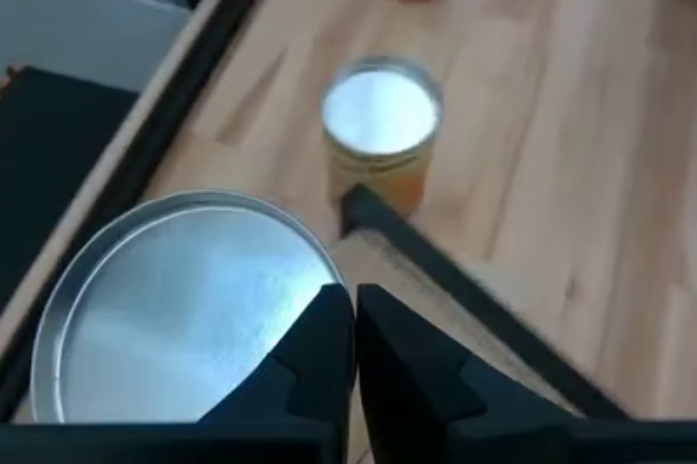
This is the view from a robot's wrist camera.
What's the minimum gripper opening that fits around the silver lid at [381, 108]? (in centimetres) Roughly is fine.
~7 cm
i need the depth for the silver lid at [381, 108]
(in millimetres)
~317 mm
